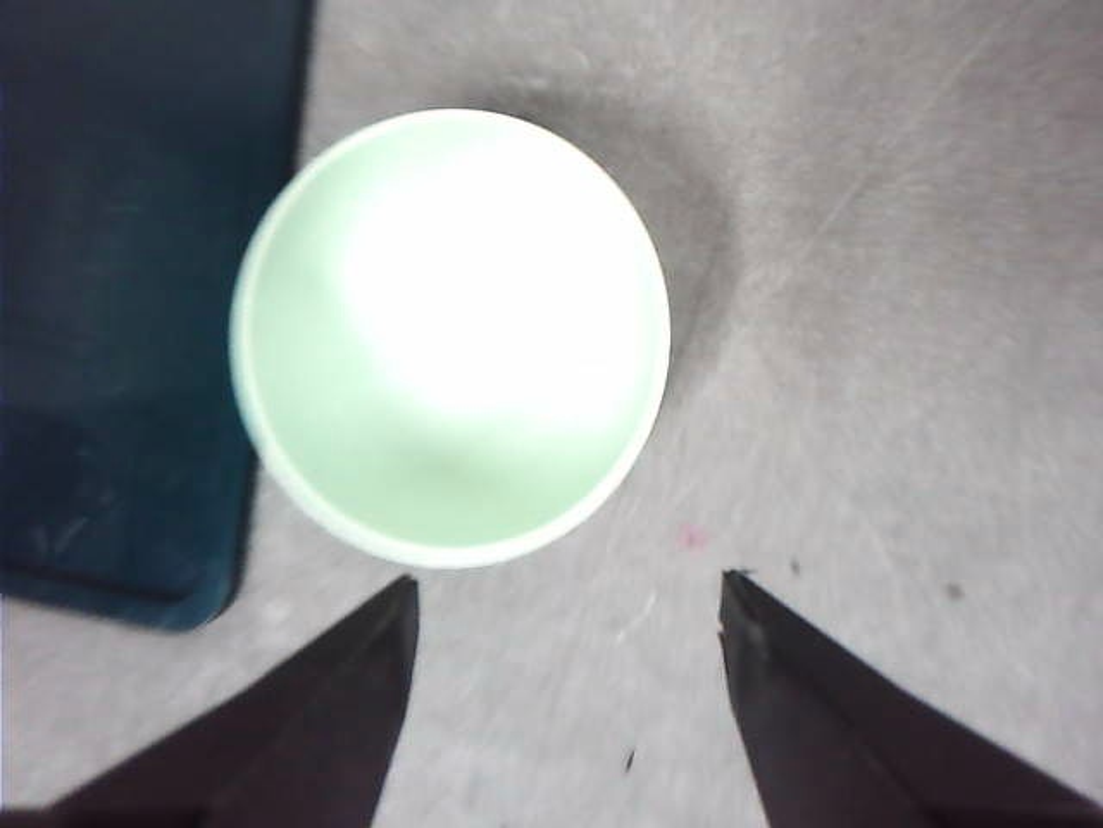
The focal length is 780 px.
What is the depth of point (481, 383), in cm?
29.3
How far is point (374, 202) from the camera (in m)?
0.265
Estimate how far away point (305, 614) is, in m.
0.307
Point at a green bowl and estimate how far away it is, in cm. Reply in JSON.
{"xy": [450, 326], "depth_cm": 29.4}
